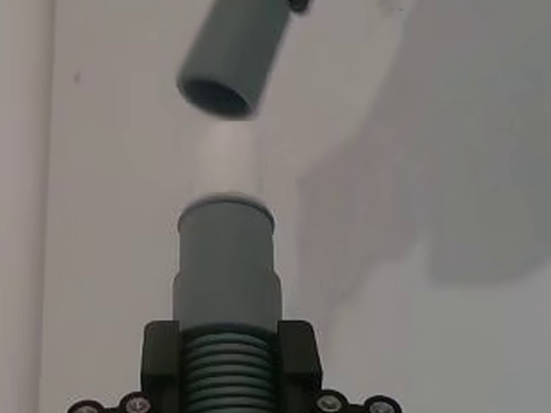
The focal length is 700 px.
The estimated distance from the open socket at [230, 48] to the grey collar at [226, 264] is 69 millimetres.
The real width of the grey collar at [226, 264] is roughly 23 millimetres.
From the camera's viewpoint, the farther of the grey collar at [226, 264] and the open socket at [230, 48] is the open socket.
